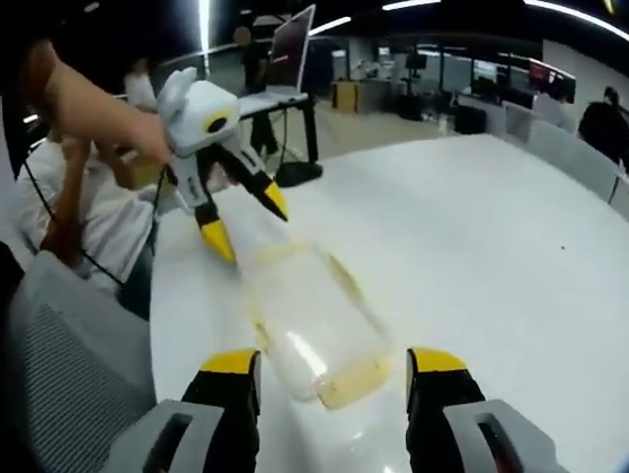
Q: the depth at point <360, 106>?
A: 13.6 ft
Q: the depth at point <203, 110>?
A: 0.6 ft
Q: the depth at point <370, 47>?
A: 12.0 ft
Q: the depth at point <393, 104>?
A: 13.5 ft
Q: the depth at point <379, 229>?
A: 1.1 ft
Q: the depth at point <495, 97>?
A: 9.1 ft
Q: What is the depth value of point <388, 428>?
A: 0.4 ft
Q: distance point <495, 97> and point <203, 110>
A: 15.8 ft
